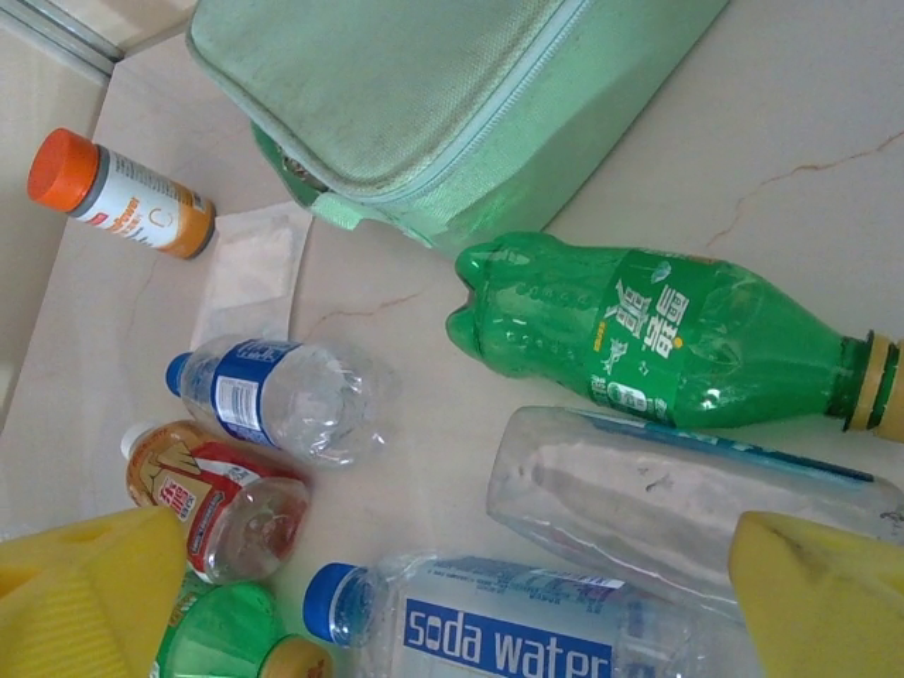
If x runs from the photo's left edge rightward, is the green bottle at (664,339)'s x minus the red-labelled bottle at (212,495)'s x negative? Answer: no
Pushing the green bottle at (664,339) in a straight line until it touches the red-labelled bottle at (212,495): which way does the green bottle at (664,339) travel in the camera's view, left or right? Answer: left
